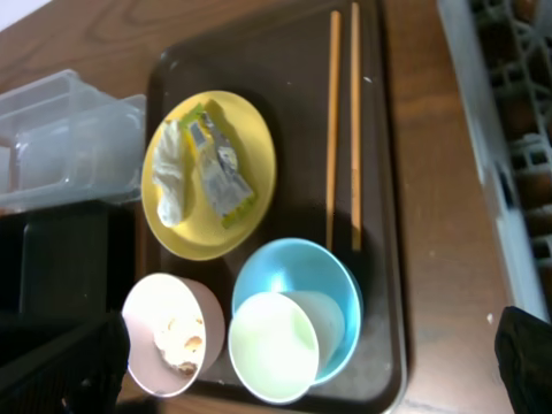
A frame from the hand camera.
Q: Measured only along the gripper's pointing direction, how far away from the fingertips is the yellow plate @ (x=199, y=240)? Measure in metres. Roughly is fine.
A: 0.29 meters
Q: sideways offset the yellow plate @ (x=199, y=240) vs gripper
Measure in metres. Roughly is fine.
A: 0.12 meters to the left
